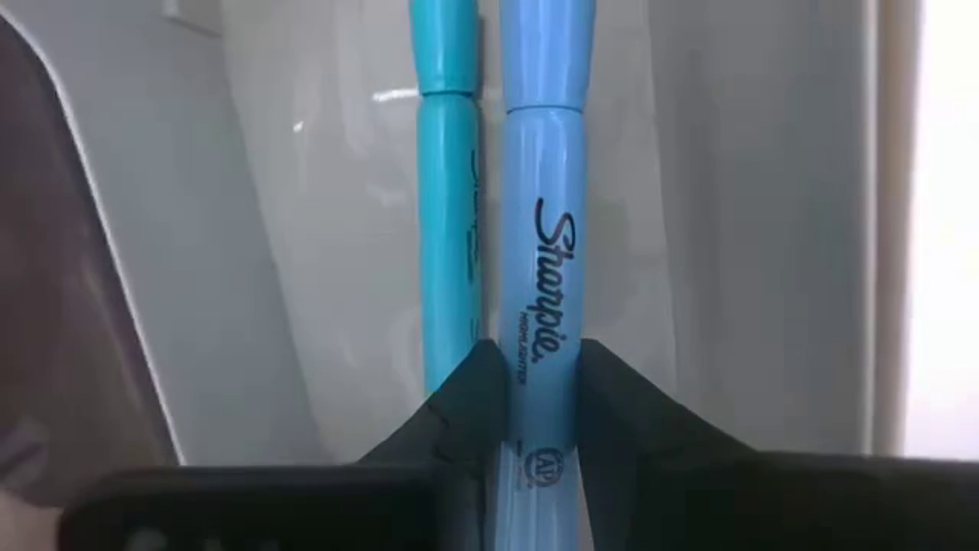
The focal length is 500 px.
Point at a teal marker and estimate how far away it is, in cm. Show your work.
Position in the image: (445, 199)
Opposite edges: (420, 197), (479, 195)
Apparent span = √((479 − 420)² + (197 − 195)²) = 59 px
True span ≈ 1.6 cm
Distance = focal length × true span ÷ apparent span = 500 × 1.6 ÷ 59 = 13.6 cm
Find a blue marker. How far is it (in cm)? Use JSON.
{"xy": [534, 230], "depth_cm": 8.8}
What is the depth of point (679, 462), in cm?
5.8
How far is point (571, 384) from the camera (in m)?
0.092
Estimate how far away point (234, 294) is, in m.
0.140
